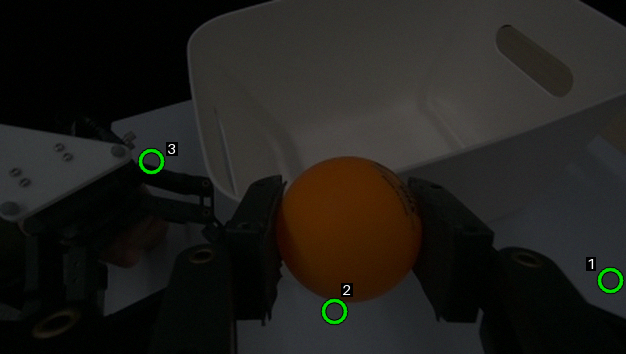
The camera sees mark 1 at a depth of 25 cm.
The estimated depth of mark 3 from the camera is 36 cm.
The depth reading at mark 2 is 26 cm.
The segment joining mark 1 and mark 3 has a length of 44 cm.
